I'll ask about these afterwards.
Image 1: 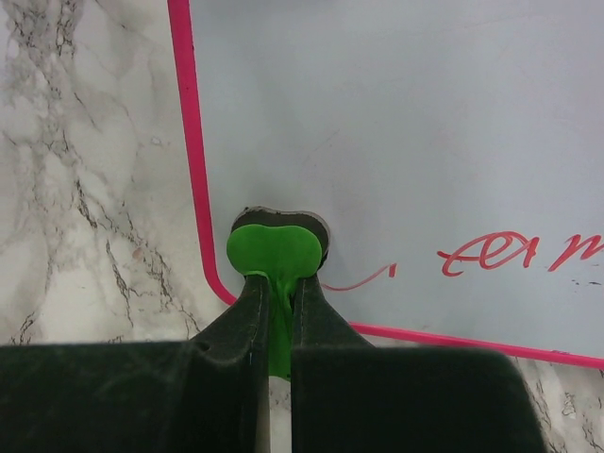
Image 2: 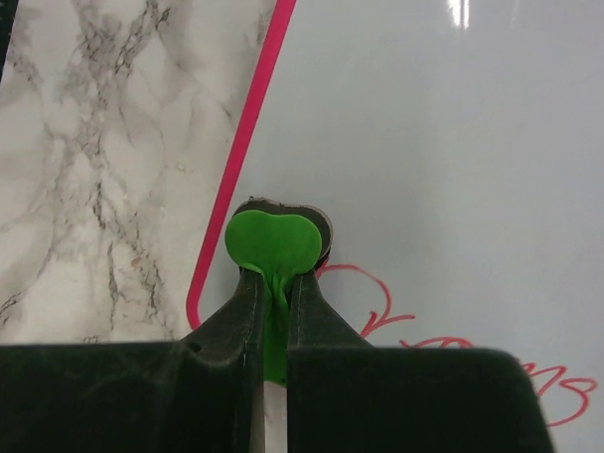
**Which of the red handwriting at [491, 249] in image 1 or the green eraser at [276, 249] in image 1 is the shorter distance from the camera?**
the green eraser

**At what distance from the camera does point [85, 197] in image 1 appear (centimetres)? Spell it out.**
twenty centimetres

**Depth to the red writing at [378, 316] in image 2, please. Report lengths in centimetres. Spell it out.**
sixteen centimetres

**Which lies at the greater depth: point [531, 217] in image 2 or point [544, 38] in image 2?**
point [531, 217] in image 2

